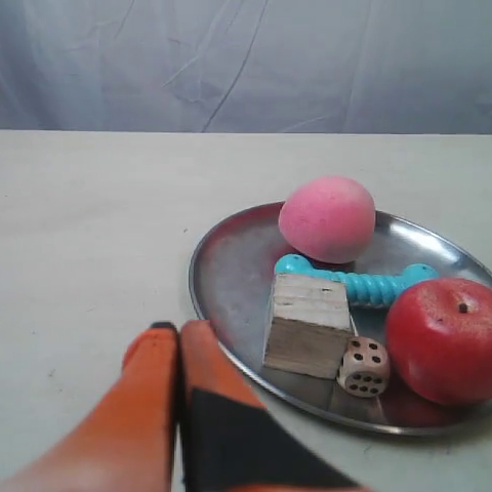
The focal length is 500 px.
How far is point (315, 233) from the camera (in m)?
0.44
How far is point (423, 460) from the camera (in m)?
0.31
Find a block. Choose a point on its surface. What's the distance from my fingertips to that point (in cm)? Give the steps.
Where the fingertips would meet: pixel (182, 358), depth ≈ 12.0 cm
Block: pixel (308, 330), depth ≈ 33.1 cm
Ahead = object depth − fingertip depth = 33.1 − 12.0 = 21.1 cm
Right of the fingertips ≈ 8.5 cm
Down from the fingertips ≈ 3.8 cm
Total distance = √(ahead² + right² + down²) = √(21.1² + 8.5² + 3.8²) = 23.1 cm
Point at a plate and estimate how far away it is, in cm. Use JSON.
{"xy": [233, 261], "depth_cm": 44.8}
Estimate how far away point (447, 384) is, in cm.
31.1
